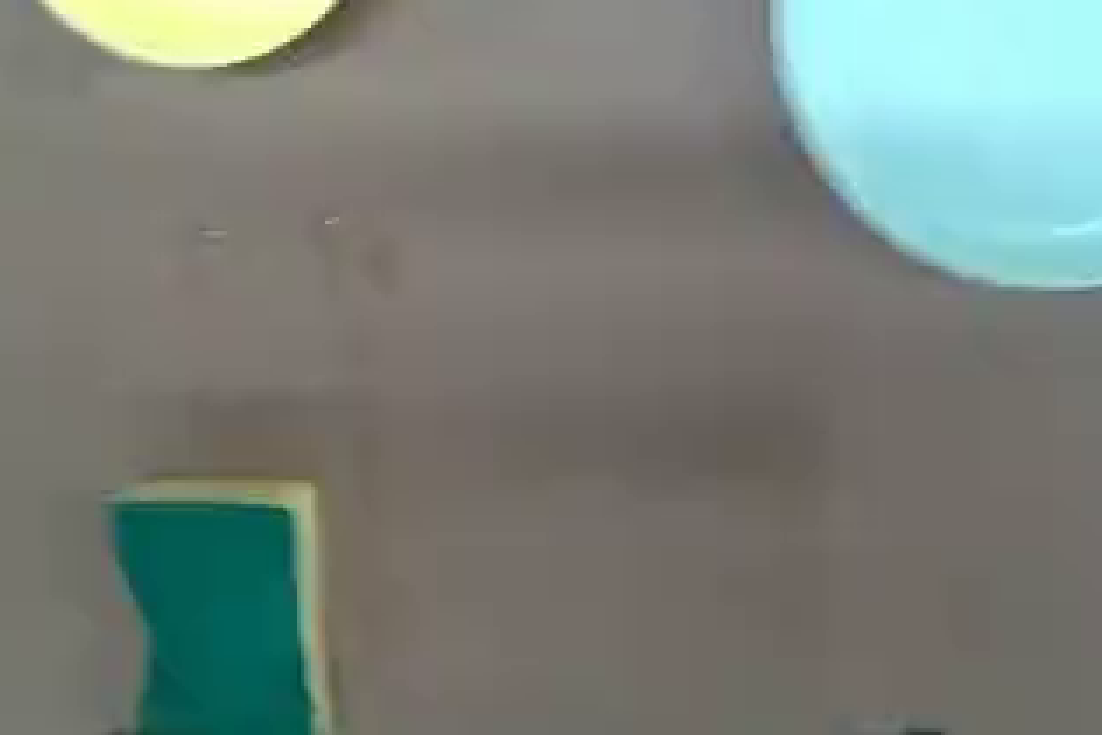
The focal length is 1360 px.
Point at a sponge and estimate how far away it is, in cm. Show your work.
Pixel: (222, 551)
Opposite edges: (150, 623), (321, 610)
Span in pixels = sqrt((321 - 150)^2 + (623 - 610)^2) = 171 px
Real span: about 6.2 cm
Depth = focal length * real span / span in pixels = 1360 * 6.2 / 171 = 49.3 cm
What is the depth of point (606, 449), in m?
0.487
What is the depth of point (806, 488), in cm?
48.7
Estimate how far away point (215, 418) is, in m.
0.493
